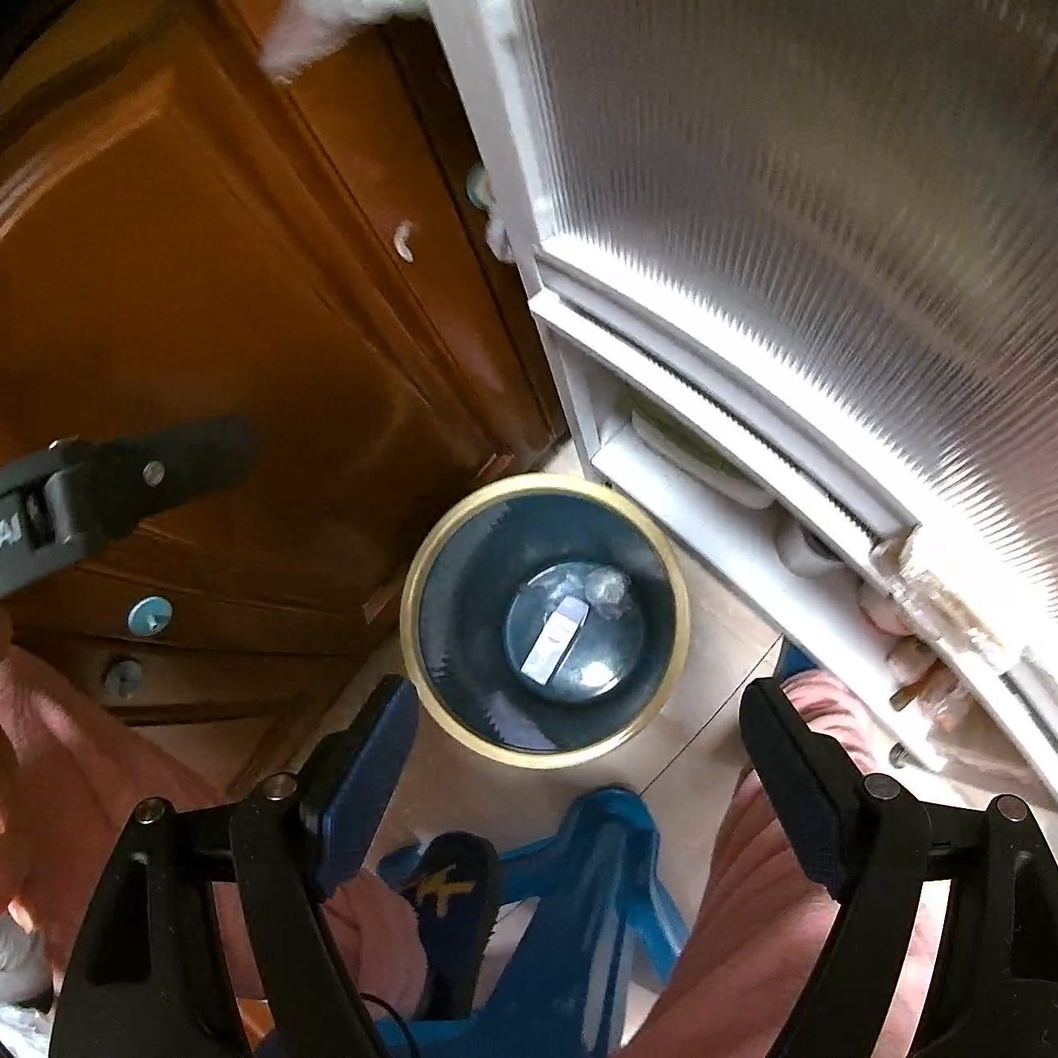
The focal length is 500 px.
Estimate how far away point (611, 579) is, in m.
0.57
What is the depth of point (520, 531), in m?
0.50
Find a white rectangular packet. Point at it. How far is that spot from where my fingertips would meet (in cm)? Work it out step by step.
Where the fingertips would meet: pixel (583, 697), depth ≈ 12.9 cm
White rectangular packet: pixel (553, 637), depth ≈ 60.5 cm
Ahead = object depth - fingertip depth = 60.5 - 12.9 = 47.6 cm
Right of the fingertips ≈ -3.2 cm
Down from the fingertips ≈ 5.9 cm
Total distance = √(ahead² + right² + down²) = √(47.6² + (-3.2)² + 5.9²) = 48.1 cm
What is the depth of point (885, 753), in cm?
49.8
